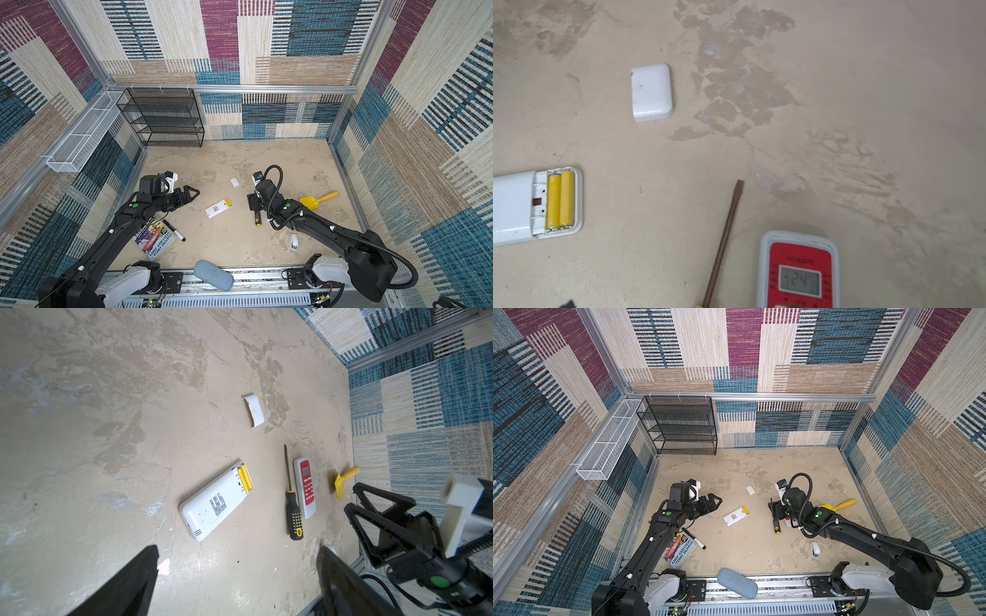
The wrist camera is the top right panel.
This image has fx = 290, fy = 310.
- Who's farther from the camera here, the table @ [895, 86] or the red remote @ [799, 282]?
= table
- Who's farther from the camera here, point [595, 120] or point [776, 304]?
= point [595, 120]
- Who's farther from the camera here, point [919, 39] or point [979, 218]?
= point [919, 39]
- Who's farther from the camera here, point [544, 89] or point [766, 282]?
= point [544, 89]
